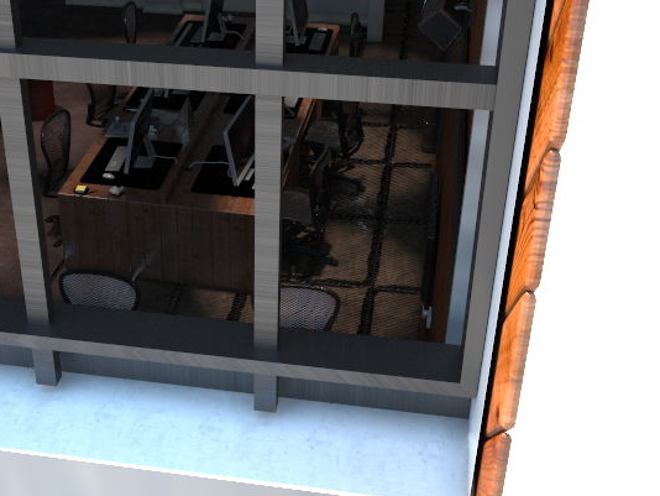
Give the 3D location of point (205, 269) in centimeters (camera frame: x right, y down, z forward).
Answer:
(-102, 17, 893)

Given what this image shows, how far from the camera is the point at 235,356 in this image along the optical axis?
9.27ft

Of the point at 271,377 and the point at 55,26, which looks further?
the point at 55,26

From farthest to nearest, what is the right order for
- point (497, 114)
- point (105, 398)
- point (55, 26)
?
point (55, 26) > point (105, 398) > point (497, 114)

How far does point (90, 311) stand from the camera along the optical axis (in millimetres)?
2960

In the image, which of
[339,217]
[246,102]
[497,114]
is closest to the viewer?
[497,114]

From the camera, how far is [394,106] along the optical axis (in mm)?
12048

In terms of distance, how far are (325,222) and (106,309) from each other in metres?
6.20

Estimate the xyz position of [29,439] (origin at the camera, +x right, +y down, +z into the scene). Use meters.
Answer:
(-0.80, 0.51, 2.87)

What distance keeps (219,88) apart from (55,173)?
733cm

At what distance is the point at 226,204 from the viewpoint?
28.6 feet

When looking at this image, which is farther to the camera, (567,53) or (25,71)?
(25,71)

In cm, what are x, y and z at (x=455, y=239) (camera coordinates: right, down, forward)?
(48, -3, 431)

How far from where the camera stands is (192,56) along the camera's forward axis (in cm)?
246

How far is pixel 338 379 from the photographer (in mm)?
2818

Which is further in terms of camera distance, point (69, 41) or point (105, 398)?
point (105, 398)

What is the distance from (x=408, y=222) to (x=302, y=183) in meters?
1.16

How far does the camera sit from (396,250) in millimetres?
9608

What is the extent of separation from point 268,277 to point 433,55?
8.20 metres

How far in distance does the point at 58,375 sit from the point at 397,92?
4.26ft

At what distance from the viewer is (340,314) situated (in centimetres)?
878

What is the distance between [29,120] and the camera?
2603 mm

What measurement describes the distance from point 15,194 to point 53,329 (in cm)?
41
